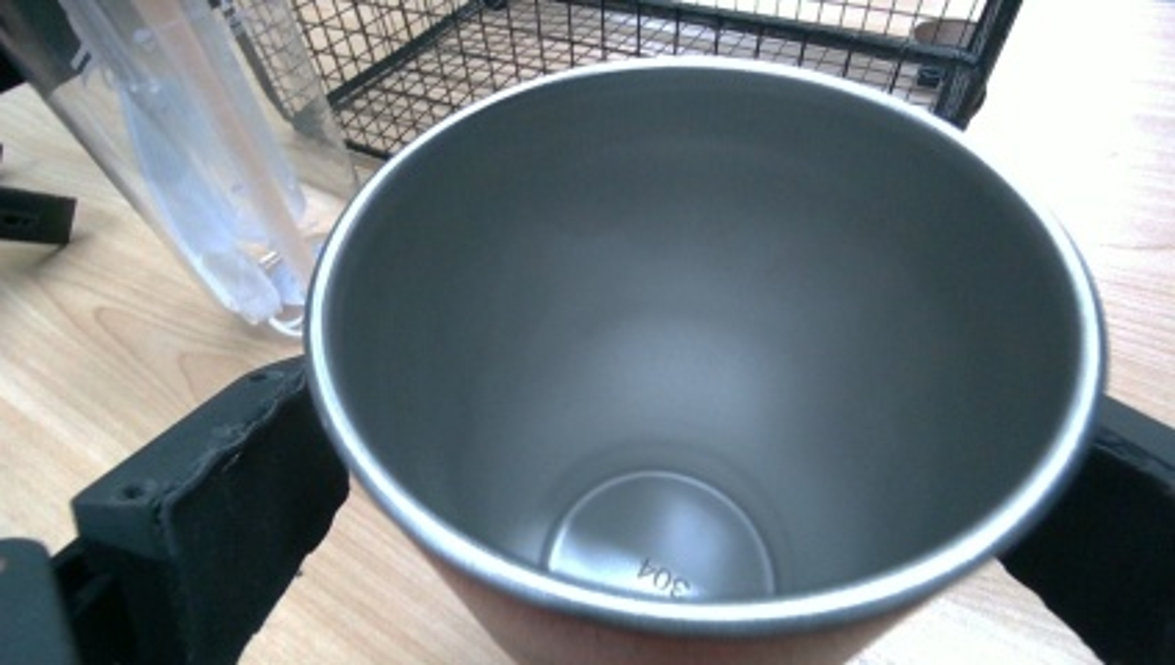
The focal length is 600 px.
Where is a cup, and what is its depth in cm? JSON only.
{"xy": [694, 361], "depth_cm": 11.7}
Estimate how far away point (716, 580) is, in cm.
11.5
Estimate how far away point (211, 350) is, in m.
0.24
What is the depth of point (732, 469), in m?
0.12
